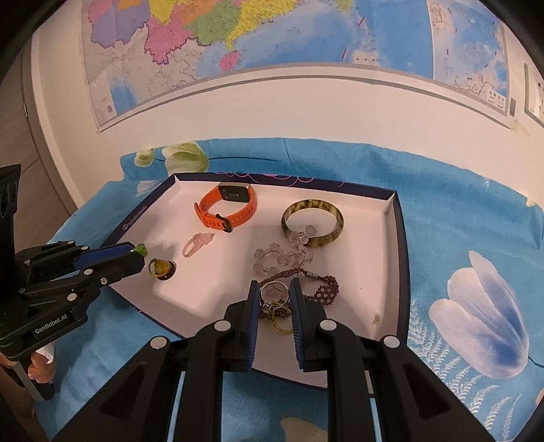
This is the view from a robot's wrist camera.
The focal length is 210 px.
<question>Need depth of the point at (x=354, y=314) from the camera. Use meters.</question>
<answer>about 0.138 m</answer>
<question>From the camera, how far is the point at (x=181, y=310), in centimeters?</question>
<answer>about 15.6 cm</answer>
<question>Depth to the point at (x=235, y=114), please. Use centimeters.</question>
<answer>about 28.4 cm</answer>
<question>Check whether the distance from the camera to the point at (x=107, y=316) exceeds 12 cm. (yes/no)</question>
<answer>yes</answer>
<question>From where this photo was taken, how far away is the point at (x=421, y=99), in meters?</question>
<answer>about 0.170 m</answer>
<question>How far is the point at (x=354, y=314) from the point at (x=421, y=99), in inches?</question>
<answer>about 10.4 in</answer>
